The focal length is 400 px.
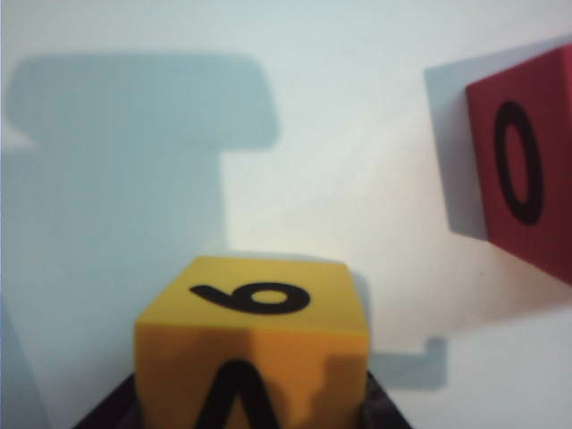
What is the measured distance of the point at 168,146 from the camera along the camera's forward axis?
13.3 cm

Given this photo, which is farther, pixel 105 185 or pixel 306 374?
pixel 105 185

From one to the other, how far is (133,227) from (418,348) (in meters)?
0.106

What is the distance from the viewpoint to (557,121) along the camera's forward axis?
8.2 cm

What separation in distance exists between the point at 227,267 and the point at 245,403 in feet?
0.152

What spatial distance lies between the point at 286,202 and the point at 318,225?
0.013 m

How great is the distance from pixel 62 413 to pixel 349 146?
14.3 centimetres

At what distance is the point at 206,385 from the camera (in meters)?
0.086

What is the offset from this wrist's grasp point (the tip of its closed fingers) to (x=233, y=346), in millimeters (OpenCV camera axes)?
(-3, -11, -11)

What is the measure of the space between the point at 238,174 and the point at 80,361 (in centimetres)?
9.0

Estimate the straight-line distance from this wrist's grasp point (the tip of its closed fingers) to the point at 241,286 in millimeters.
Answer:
24

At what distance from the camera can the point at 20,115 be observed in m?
0.134

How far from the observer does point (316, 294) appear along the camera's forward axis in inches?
4.16

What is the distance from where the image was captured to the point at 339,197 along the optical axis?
0.133 metres

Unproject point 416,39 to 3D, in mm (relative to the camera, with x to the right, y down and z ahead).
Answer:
(37, -54, 124)

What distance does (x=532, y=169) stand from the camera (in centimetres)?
9.5

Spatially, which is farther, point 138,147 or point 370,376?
point 138,147

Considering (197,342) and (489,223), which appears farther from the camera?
(489,223)

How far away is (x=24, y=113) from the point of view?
13.4 cm

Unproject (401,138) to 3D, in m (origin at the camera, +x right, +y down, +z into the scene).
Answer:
(0.034, -0.025, 0.129)

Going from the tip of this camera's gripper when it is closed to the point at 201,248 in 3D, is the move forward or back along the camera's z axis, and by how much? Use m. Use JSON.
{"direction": "forward", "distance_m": 0.043}

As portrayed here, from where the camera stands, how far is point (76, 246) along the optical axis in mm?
141

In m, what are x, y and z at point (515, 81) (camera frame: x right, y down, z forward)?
(0.051, -0.031, 0.095)

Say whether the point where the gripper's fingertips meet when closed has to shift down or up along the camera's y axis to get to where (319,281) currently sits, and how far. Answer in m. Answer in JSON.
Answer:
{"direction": "up", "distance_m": 0.019}

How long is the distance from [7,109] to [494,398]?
0.628 ft
